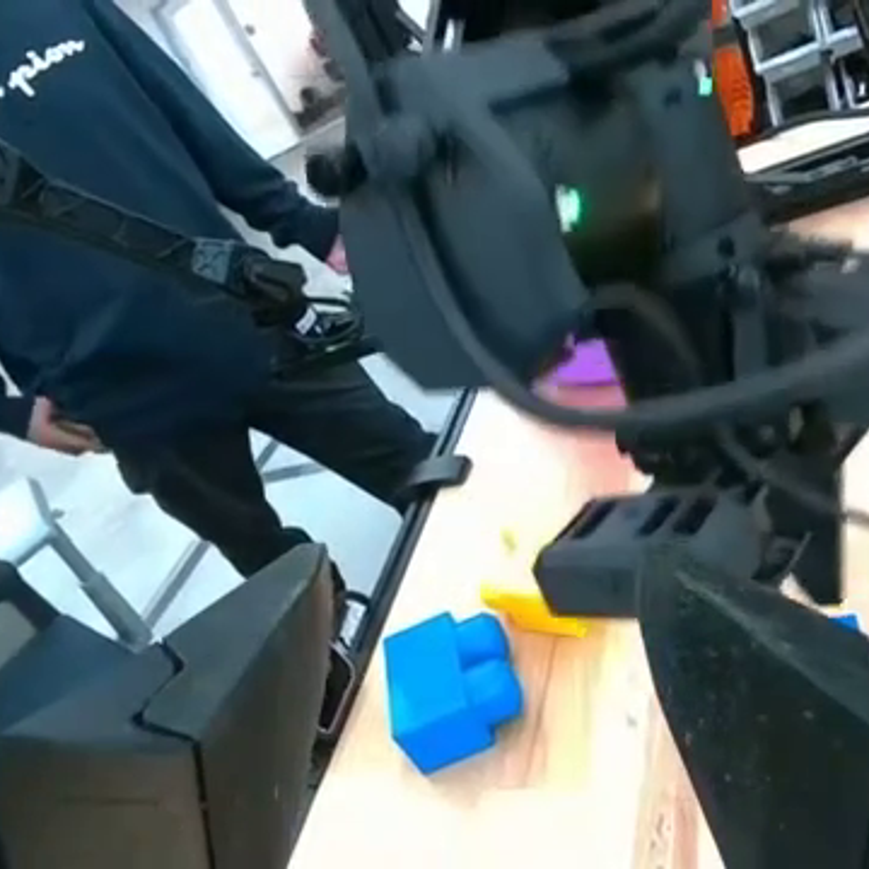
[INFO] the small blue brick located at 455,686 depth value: 0.352 m
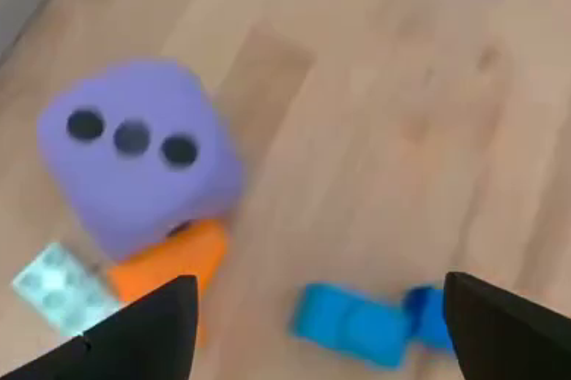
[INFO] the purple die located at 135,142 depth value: 0.213 m
